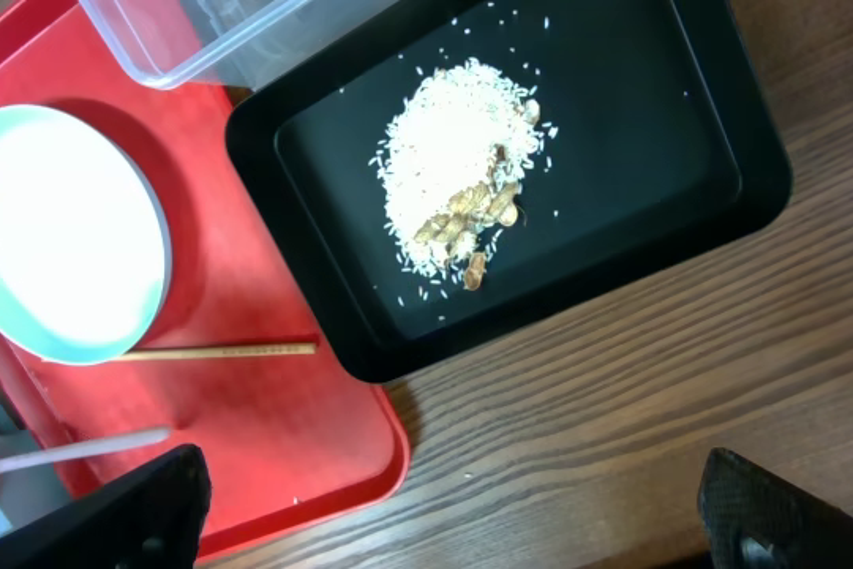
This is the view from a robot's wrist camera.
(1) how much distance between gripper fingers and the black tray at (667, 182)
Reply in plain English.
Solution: The distance from the fingertips to the black tray is 0.252 m.
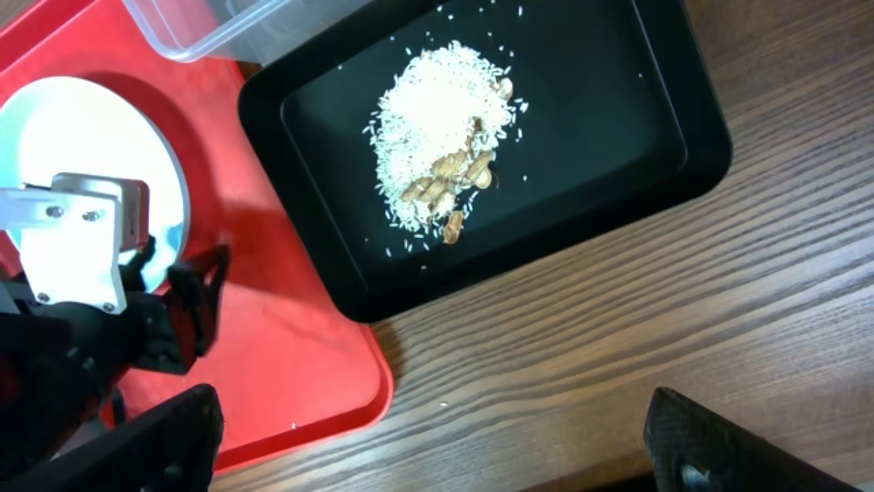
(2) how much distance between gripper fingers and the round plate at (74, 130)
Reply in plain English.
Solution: The distance from the fingertips to the round plate is 0.417 m.
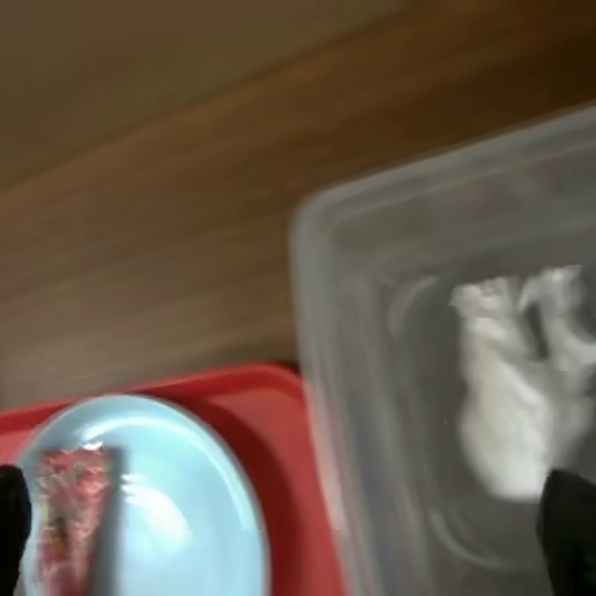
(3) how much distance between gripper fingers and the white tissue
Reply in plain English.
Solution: The distance from the fingertips to the white tissue is 0.180 m.
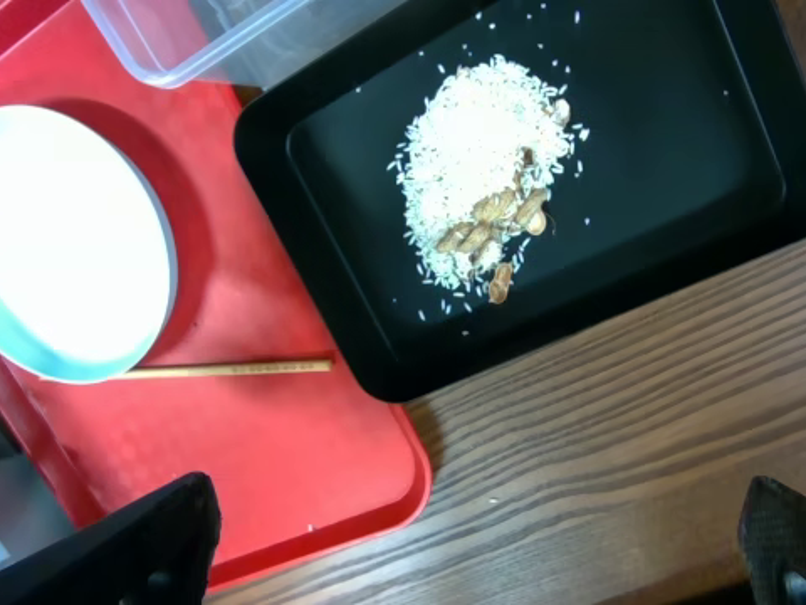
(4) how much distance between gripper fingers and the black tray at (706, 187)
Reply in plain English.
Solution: The distance from the fingertips to the black tray is 0.252 m.
